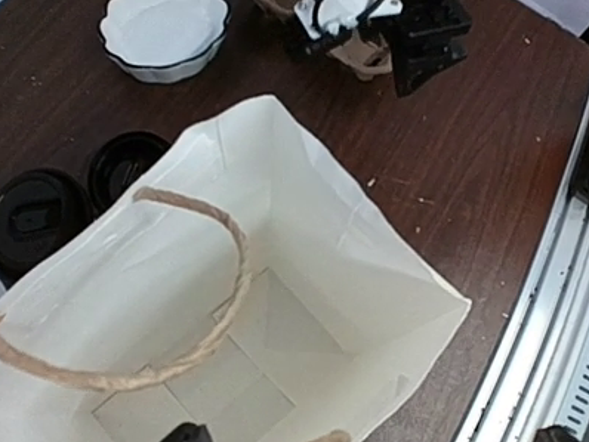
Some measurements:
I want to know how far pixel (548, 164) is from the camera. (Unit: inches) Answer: 19.8 inches.
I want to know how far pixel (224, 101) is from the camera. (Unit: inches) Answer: 19.6 inches.
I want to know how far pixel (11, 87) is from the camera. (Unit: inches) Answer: 19.2 inches.
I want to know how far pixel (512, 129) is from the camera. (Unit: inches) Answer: 20.3 inches.
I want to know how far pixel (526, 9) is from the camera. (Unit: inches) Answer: 23.0 inches.
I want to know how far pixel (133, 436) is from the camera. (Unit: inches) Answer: 15.2 inches.
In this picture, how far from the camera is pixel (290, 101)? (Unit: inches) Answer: 19.9 inches.
